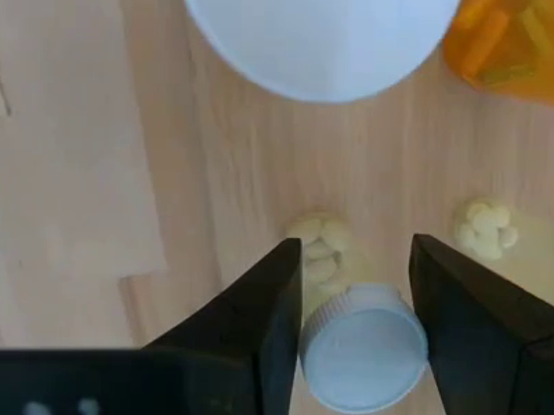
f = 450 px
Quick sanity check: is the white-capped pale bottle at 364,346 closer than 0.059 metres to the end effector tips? Yep.
